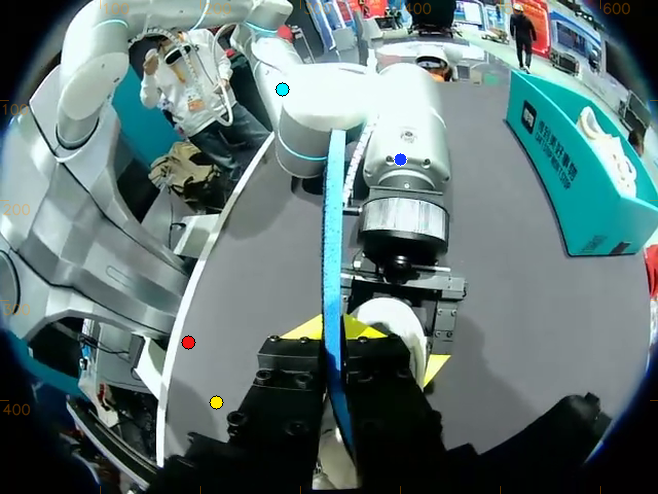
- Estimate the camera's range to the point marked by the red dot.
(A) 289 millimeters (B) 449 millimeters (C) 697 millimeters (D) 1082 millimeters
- A
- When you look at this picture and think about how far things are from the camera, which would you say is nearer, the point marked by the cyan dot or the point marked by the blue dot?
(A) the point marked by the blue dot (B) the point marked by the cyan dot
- A
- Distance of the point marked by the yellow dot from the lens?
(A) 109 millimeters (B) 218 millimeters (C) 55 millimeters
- B
